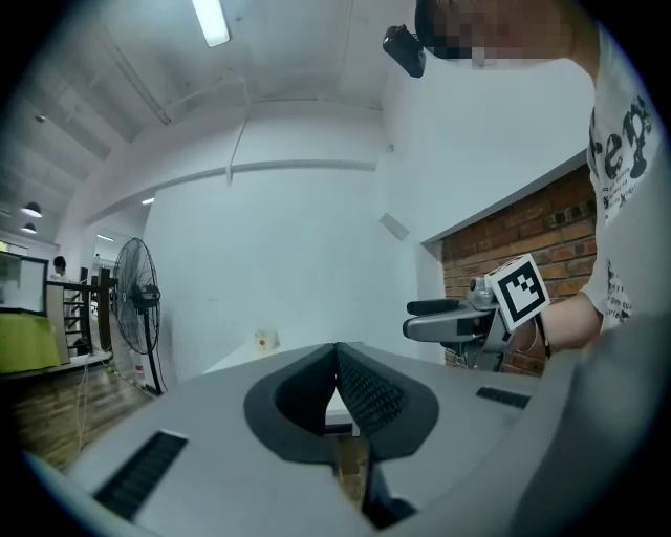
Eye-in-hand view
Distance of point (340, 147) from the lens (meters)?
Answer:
Roughly 1.206 m from the viewpoint.
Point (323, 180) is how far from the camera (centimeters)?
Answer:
Roughly 121.2 cm from the viewpoint.
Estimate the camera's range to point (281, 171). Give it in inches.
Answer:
Roughly 47.0 in.
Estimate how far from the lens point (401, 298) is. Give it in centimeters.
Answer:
It's roughly 113.1 cm from the lens.
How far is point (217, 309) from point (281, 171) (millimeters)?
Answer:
1235 mm
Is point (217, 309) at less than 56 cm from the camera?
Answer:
No.
